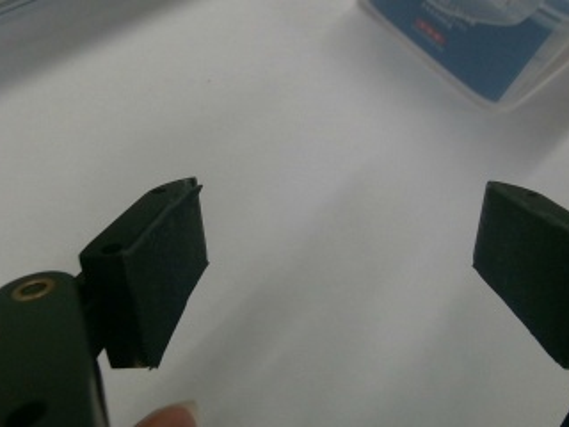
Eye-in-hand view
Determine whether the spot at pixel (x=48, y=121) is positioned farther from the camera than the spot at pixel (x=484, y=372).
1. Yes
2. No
1. Yes
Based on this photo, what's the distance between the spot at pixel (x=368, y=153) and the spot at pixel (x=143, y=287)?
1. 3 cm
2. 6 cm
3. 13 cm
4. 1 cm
3. 13 cm
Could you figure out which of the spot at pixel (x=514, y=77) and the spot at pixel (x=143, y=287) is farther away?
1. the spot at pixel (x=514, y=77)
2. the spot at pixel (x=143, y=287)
1. the spot at pixel (x=514, y=77)
